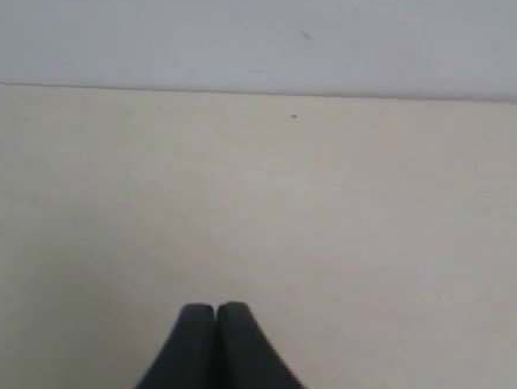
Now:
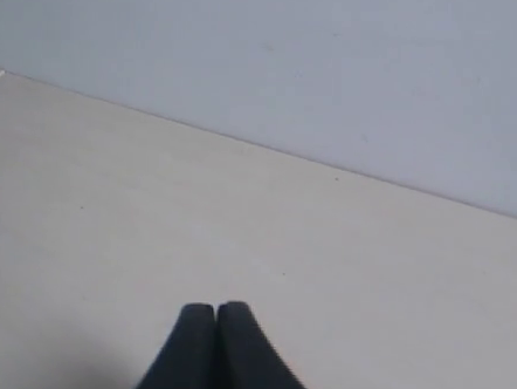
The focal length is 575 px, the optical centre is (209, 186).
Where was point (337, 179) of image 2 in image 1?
[283, 120]
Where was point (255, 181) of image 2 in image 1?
[170, 156]
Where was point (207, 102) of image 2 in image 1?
[86, 55]
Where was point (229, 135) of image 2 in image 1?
[140, 92]
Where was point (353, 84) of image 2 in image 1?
out of view
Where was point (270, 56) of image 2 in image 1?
out of view
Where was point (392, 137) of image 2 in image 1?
[324, 23]
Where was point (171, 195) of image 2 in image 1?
[69, 208]
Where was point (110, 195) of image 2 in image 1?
[6, 226]
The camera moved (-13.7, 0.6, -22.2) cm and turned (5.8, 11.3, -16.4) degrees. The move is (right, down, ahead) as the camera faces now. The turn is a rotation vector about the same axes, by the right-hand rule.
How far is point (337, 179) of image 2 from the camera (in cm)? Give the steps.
In image 1: (283, 120)
Lens distortion: small
Without the rotation = (283, 120) rotated by (-5.8, -11.3, 16.4) degrees = (178, 185)
Shift in x = 178 - 337 = -159 px
Pixels from centre = 178 - 209 = -31 px
Depth = (focal length × move right - pixels from centre × move ahead) / shift = (575 × (-13.7) - (-31) × (-22.2)) / (-159) = (-7877.5 - 688.2) / (-159) = -8565.7 / (-159) = 53.9 cm
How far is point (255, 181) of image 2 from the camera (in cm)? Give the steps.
In image 1: (170, 156)
Lens distortion: small
Without the rotation = (170, 156) rotated by (-5.8, -11.3, 16.4) degrees = (57, 187)
Shift in x = 57 - 255 = -198 px
Pixels from centre = 57 - 209 = -152 px
Depth = (focal length × move right - pixels from centre × move ahead) / shift = (575 × (-13.7) - (-152) × (-22.2)) / (-198) = (-7877.5 - 3374.4) / (-198) = -11251.9 / (-198) = 56.8 cm
